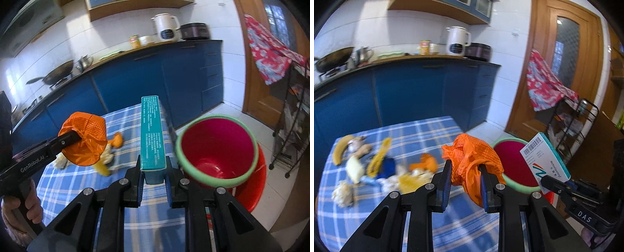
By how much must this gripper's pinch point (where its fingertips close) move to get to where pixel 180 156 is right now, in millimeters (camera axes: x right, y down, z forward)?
(61, 29, 144)

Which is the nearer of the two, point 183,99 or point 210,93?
point 183,99

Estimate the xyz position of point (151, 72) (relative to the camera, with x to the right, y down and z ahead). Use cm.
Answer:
(-1.9, -38.9, 76.4)

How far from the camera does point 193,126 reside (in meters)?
0.372

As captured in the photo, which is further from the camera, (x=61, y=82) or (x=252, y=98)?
(x=252, y=98)

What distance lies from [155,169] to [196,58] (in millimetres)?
1058

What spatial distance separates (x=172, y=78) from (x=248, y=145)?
739 millimetres

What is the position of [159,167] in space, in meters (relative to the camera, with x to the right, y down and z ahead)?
(0.004, 0.028, 0.083)

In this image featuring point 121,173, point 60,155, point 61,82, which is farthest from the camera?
point 61,82

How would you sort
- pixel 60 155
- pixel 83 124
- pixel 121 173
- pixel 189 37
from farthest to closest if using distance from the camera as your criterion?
1. pixel 189 37
2. pixel 60 155
3. pixel 121 173
4. pixel 83 124

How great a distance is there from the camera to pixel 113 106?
764mm

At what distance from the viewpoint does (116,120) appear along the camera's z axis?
47.2cm

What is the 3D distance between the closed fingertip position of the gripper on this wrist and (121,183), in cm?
6.1

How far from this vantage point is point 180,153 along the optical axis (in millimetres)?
278

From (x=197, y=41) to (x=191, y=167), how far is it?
3.320ft

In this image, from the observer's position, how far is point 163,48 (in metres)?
0.706

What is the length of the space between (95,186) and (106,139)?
0.171 metres

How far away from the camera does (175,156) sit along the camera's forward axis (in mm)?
271

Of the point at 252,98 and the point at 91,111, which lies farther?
the point at 252,98

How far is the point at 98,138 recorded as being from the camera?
0.155 metres

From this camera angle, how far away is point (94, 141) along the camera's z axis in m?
0.154

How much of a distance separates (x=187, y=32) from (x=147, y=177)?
4.492ft

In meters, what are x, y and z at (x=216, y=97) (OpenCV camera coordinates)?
(0.707, -0.349, 1.194)

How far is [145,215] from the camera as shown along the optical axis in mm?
174

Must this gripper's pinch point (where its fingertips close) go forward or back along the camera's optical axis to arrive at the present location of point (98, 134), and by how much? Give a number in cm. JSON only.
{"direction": "forward", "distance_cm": 2.8}

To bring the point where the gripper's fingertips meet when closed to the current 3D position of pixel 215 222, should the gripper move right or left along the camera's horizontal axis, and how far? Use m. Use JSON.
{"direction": "right", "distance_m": 0.036}

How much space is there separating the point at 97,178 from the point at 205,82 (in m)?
1.151
